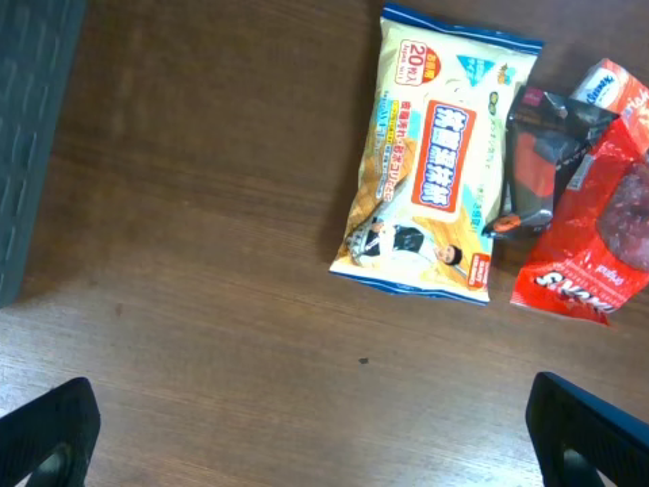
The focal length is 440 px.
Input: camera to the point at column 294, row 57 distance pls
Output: 38.0 cm
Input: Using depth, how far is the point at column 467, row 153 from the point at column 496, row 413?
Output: 22.9 cm
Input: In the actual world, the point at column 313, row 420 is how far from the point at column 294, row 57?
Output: 31.6 cm
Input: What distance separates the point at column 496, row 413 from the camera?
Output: 39.0 cm
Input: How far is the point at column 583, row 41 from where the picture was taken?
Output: 39.2 cm
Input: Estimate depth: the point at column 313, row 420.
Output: 38.2 cm
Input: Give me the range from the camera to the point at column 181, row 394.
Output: 37.7 cm
